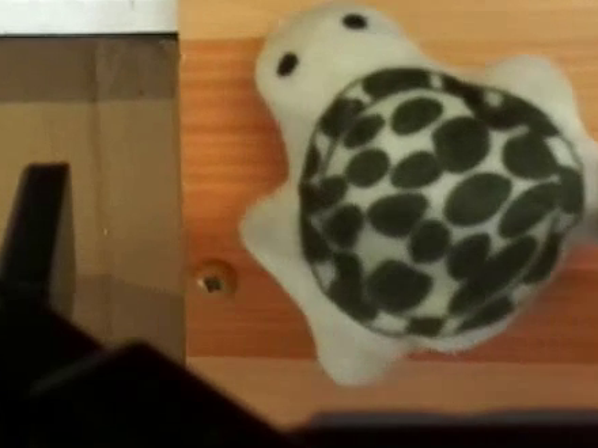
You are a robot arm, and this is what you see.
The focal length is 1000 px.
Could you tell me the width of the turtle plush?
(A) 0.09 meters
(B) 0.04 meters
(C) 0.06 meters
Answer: C
